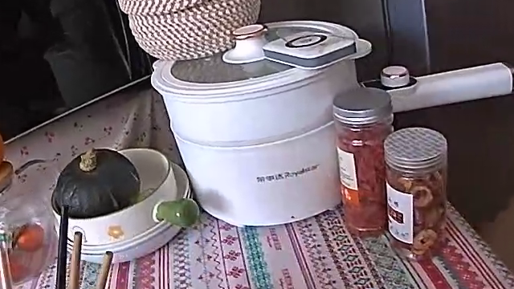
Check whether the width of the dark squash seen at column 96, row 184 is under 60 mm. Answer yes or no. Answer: No
